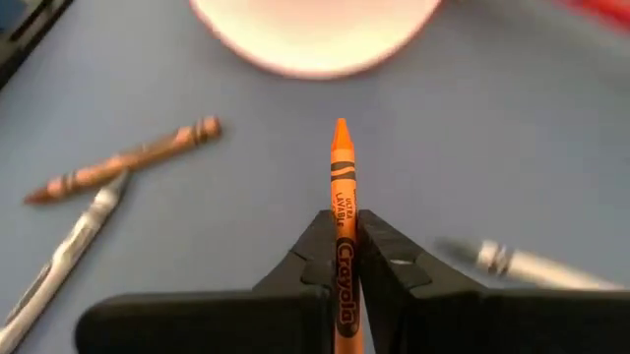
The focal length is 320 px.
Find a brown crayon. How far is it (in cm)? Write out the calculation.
Pixel: (129, 156)
Endpoints: (24, 203), (222, 124)
Apparent size = √((222 − 24)² + (203 − 124)²) = 213 px
Actual size ≈ 9.4 cm
Depth = focal length × actual size ÷ apparent size = 320 × 9.4 ÷ 213 = 14.1 cm
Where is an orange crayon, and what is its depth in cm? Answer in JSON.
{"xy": [341, 161], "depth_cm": 11.0}
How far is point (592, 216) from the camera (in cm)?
14.0
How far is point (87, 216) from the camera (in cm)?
13.6
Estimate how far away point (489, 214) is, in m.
0.14
